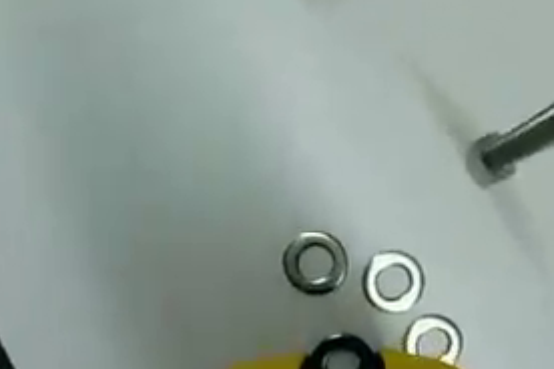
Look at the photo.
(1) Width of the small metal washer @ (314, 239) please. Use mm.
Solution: Approximately 19 millimetres
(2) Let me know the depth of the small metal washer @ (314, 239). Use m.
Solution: Approximately 0.131 metres
